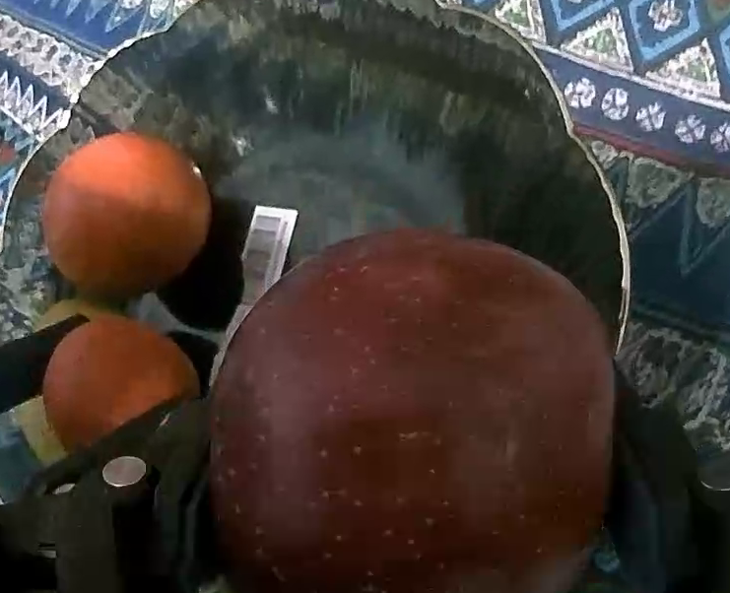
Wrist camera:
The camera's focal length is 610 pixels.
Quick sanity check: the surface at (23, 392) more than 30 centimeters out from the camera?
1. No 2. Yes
1

